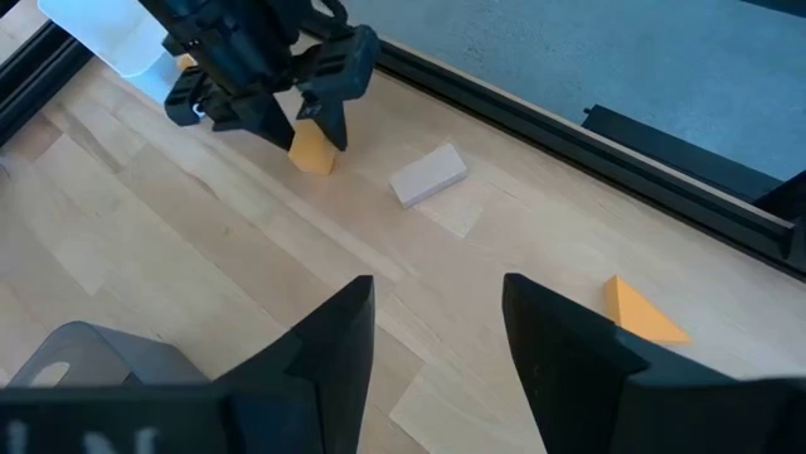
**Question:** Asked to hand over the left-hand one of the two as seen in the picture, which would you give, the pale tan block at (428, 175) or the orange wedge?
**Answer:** the pale tan block

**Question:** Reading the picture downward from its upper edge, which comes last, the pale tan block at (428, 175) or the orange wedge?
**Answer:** the orange wedge

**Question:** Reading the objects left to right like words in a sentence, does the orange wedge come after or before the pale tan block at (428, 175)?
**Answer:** after

